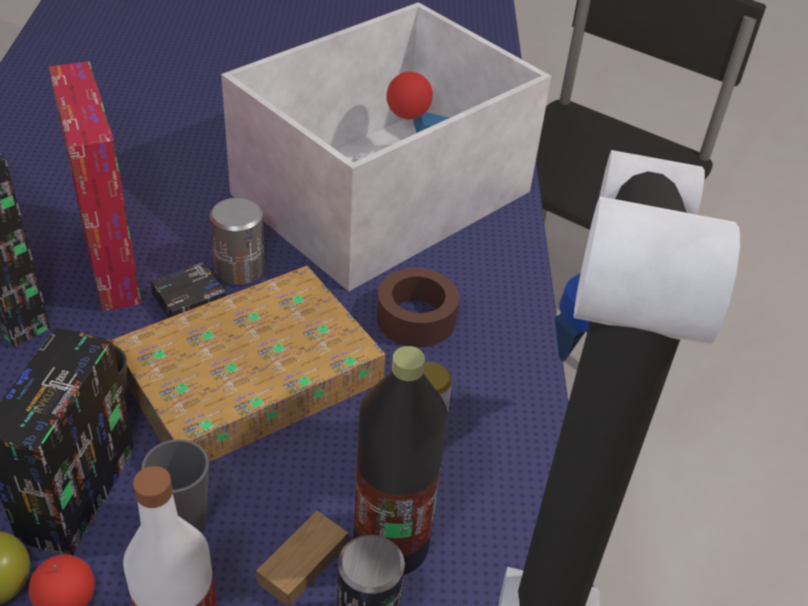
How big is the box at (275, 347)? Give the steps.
Actual size ≈ 29.7 cm
Opposite edges: (142, 409), (349, 314)
Size in pixels = sqrt((349 - 142)^2 + (409 - 314)^2) = 228 px
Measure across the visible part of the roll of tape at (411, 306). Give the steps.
Actual size ≈ 11.1 cm
Opposite edges: (377, 304), (457, 309)
Size in pixels = sqrt((457 - 377)^2 + (309 - 304)^2) = 80 px
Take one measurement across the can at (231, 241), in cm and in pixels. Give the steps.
Actual size ≈ 7.1 cm
Opposite edges: (212, 242), (263, 240)
Size in pixels = sqrt((263 - 212)^2 + (242 - 240)^2) = 51 px
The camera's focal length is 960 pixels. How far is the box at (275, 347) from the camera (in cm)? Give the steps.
Distance = focal length * actual size / size in pixels = 960 * 29.7 / 228 = 125.1 cm
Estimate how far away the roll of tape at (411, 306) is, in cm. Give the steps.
Distance = focal length * actual size / size in pixels = 960 * 11.1 / 80 = 133.2 cm
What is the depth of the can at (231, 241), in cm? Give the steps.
Distance = focal length * actual size / size in pixels = 960 * 7.1 / 51 = 133.6 cm
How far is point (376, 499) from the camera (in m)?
0.992
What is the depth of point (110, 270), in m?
1.316
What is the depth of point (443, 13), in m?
2.090
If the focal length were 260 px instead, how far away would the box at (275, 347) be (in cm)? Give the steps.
Distance = focal length * actual size / size in pixels = 260 * 29.7 / 228 = 33.9 cm
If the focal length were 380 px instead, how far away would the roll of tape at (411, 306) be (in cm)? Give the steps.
Distance = focal length * actual size / size in pixels = 380 * 11.1 / 80 = 52.7 cm
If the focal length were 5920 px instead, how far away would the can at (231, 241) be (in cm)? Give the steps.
Distance = focal length * actual size / size in pixels = 5920 * 7.1 / 51 = 824.2 cm
